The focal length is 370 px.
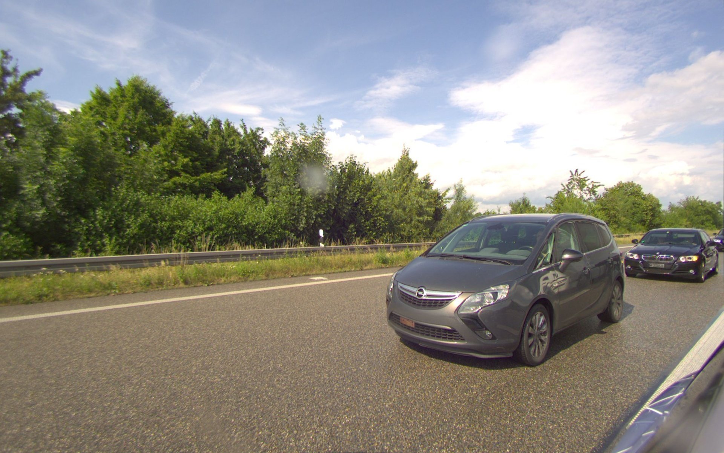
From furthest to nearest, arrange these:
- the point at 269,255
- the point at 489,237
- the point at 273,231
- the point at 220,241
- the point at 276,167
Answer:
the point at 276,167 → the point at 273,231 → the point at 220,241 → the point at 269,255 → the point at 489,237

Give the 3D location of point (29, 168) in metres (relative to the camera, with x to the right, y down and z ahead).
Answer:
(-8.96, -1.40, 10.25)

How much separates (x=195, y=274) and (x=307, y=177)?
7022 mm

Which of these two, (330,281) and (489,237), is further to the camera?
(330,281)

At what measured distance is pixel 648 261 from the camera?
1044 cm

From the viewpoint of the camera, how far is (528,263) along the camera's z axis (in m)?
4.09

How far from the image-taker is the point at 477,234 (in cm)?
633

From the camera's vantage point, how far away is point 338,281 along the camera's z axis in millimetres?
9677

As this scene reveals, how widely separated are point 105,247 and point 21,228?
206 centimetres

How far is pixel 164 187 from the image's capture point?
16.1 meters

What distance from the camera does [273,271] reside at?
10.8 metres

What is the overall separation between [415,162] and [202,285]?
18.6 metres

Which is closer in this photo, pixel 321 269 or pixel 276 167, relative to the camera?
pixel 321 269

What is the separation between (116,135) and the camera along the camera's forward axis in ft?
53.9

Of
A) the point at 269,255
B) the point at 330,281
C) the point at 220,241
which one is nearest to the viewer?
the point at 330,281

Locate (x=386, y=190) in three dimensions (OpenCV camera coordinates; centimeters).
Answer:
(187, -199, 2410)

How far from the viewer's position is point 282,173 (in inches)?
645

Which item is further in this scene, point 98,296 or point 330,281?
point 330,281

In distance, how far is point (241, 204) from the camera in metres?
14.1

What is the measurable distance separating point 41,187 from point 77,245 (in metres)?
1.81

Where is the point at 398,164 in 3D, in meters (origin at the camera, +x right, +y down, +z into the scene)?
(2.55, -3.49, 23.43)

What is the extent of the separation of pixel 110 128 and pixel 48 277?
36.3 feet

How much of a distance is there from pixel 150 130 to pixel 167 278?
1193cm
